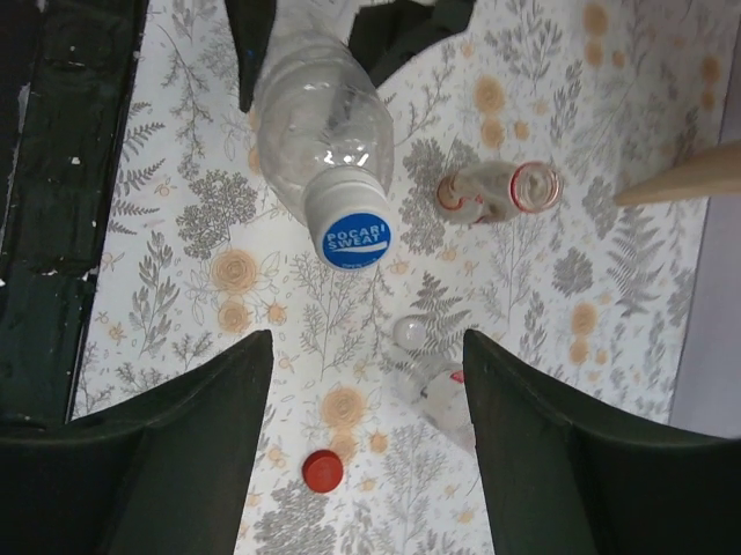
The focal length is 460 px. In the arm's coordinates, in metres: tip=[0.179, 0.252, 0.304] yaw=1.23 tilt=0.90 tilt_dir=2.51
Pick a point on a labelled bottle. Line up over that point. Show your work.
Labelled bottle: at (325, 127)
Where the gripper would land: (265, 295)
Error right in the image ≈ -0.007 m (measured parallel to the ground, though from here the point appears right of the landing spot)
Error up in the image ≈ 0.078 m
Image right, in the arm's axes = (cos(yaw), sin(yaw)) = (cos(1.23), sin(1.23)) = (0.334, 0.942)
Image up, in the arm's axes = (-sin(yaw), cos(yaw)) = (-0.942, 0.334)
Move = error right × image right + error up × image up = -0.007 × (0.334, 0.942) + 0.078 × (-0.942, 0.334) = (-0.076, 0.019) m
New position = tip + move = (0.179, 0.252) + (-0.076, 0.019) = (0.103, 0.271) m
Distance to move = √((-0.076)² + 0.019²) = 0.078 m
Already lined up (within 0.02 m)? 0.078 ≥ 0.02, so no
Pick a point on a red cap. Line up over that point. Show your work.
Red cap: at (322, 471)
Where the gripper would land: (265, 295)
Error right in the image ≈ 0.053 m
Error up in the image ≈ -0.171 m
Image right, in the arm's axes = (cos(yaw), sin(yaw)) = (cos(1.23), sin(1.23)) = (0.334, 0.942)
Image up, in the arm's axes = (-sin(yaw), cos(yaw)) = (-0.942, 0.334)
Move = error right × image right + error up × image up = 0.053 × (0.334, 0.942) + (-0.171) × (-0.942, 0.334) = (0.179, -0.007) m
New position = tip + move = (0.179, 0.252) + (0.179, -0.007) = (0.358, 0.245) m
Distance to move = √(0.179² + (-0.007)²) = 0.179 m
Already lined up (within 0.02 m)? 0.179 ≥ 0.02, so no
